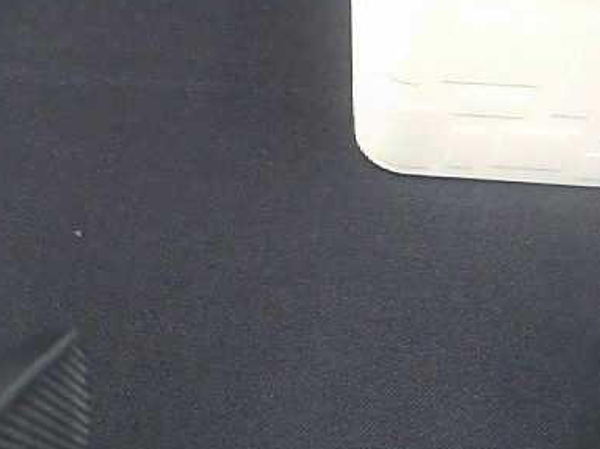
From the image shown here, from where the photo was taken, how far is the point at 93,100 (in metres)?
0.49

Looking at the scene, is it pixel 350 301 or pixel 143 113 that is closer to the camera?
pixel 350 301

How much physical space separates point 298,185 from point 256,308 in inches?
3.28

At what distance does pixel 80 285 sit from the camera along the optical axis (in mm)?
413

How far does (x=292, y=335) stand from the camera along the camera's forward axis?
39.6cm

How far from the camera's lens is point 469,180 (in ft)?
1.49

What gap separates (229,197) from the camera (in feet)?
1.46

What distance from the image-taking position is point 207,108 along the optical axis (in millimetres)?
486

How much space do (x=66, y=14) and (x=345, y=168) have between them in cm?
22.8

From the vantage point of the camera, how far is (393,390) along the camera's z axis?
378mm

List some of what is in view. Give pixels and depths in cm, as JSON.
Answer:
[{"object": "white bin", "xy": [555, 69], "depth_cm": 36.0}]

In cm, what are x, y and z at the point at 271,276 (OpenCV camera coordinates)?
(-1.5, 2.7, 41.6)

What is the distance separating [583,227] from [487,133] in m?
0.08

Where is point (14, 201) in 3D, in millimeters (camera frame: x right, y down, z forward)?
(-158, -13, 444)

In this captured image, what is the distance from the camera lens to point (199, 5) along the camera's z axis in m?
0.54

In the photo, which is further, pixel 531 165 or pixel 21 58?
pixel 21 58

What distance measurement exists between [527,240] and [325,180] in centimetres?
11.8

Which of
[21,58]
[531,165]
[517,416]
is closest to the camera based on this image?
[517,416]
